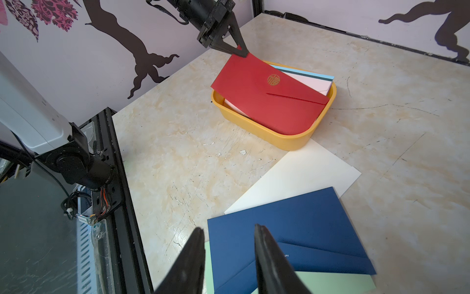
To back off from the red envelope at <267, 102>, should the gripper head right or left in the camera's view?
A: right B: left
B
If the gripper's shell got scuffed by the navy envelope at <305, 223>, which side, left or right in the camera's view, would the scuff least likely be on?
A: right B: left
B
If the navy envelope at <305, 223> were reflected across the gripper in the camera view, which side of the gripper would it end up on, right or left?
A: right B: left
B
